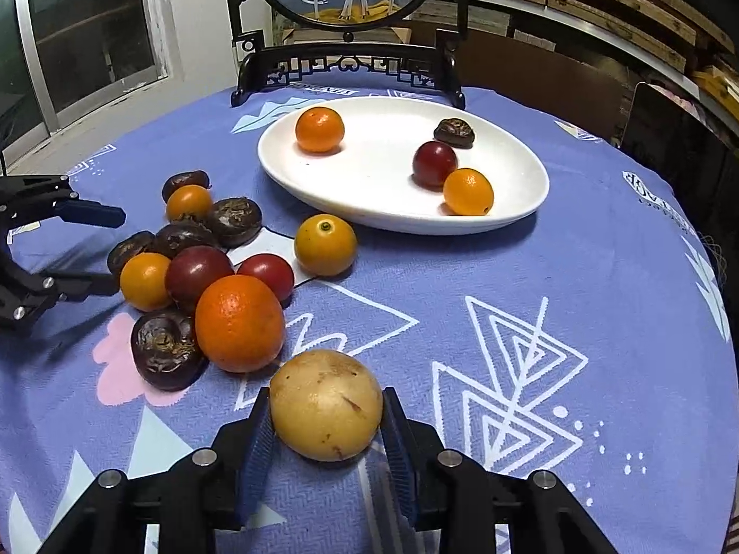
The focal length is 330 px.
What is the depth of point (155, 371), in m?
0.141
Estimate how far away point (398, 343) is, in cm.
16.4
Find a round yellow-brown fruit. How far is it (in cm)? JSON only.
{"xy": [325, 396], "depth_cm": 10.5}
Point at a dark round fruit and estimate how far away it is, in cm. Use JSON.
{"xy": [168, 358], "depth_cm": 14.4}
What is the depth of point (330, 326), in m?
0.173
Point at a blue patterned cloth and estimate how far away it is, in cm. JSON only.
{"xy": [566, 339], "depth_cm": 15.7}
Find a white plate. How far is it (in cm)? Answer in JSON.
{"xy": [363, 183], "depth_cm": 25.0}
